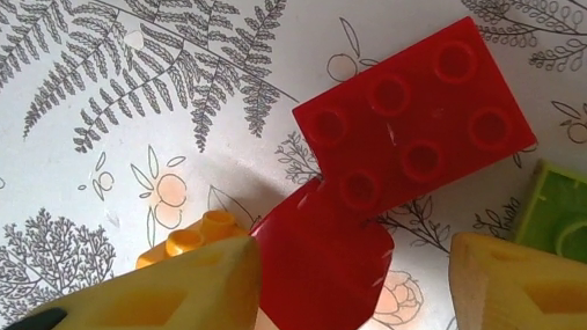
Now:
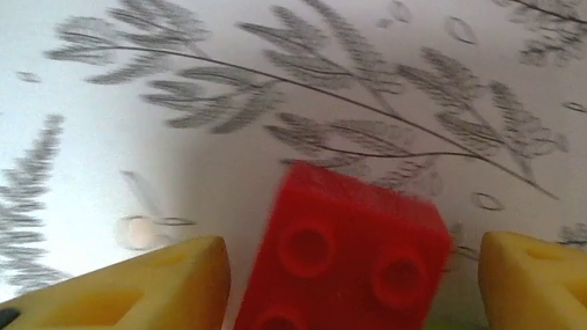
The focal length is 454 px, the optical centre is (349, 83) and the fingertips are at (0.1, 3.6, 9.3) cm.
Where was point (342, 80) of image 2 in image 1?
out of view
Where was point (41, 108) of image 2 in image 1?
out of view
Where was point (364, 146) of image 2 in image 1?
[536, 20]
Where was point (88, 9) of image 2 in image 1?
out of view
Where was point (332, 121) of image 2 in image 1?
out of view
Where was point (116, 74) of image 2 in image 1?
out of view
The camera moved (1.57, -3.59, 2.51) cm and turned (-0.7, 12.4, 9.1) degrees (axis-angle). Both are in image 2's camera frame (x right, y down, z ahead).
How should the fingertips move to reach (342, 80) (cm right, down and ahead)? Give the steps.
In image 1: out of view, so can't triangulate
Depth by eye ≈ 9.5 cm
Right of the camera = (x − centre x) × depth / focal length = (342 − 349) × 9.5 / 454 = -0.1 cm
Down from the camera = (y − centre y) × depth / focal length = (80 − 83) × 9.5 / 454 = -0.1 cm
Offset = (right, down, depth) − fingertips = (-0.1, -0.1, 9.5) − (0.1, 3.6, 9.3) = (-0.2, -3.7, 0.2) cm
Would the fingertips close on that exact spot? no
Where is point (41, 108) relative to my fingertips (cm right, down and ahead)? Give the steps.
In image 1: out of view, so can't triangulate
Depth by eye ≈ 9.6 cm
Right of the camera = (x − centre x) × depth / focal length = (41 − 349) × 9.6 / 454 = -6.5 cm
Down from the camera = (y − centre y) × depth / focal length = (108 − 83) × 9.6 / 454 = 0.5 cm
Offset = (right, down, depth) − fingertips = (-6.5, 0.5, 9.6) − (0.1, 3.6, 9.3) = (-6.6, -3.1, 0.3) cm
Would the fingertips close on that exact spot? no
